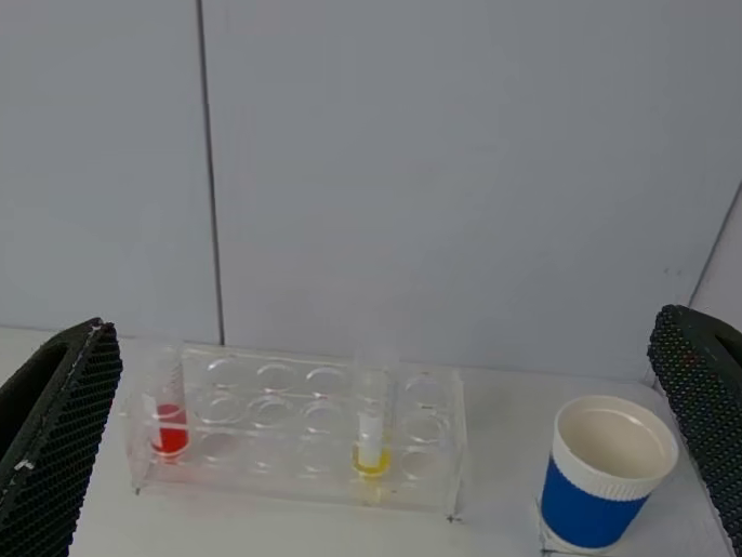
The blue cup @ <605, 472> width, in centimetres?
around 6.7 centimetres
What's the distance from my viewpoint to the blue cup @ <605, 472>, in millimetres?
around 428 millimetres
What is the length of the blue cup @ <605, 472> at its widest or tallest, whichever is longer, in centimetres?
around 10.7 centimetres
